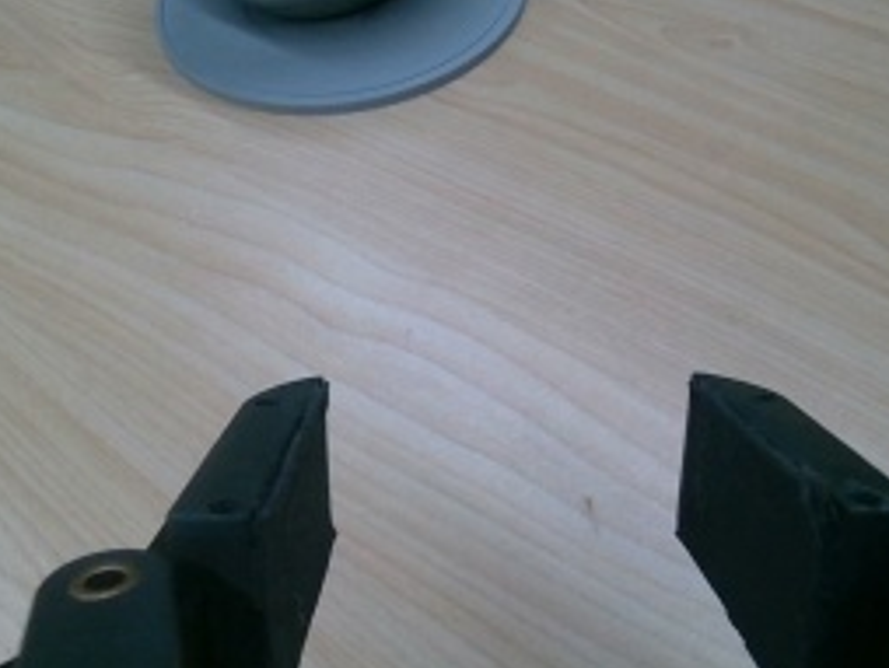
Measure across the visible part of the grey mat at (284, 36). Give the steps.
Actual size ≈ 14.4 cm
Edges: (159, 36), (505, 36)
Apparent size = 505 − 159 = 346 px
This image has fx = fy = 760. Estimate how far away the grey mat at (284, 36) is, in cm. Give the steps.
Distance from the camera = focal length × actual size / apparent size = 760 × 14.4 / 346 = 31.6 cm
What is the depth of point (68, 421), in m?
0.227
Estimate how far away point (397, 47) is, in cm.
30.2
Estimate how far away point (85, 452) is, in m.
0.221
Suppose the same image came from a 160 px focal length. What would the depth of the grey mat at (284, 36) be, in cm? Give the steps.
Distance from the camera = focal length × actual size / apparent size = 160 × 14.4 / 346 = 6.7 cm
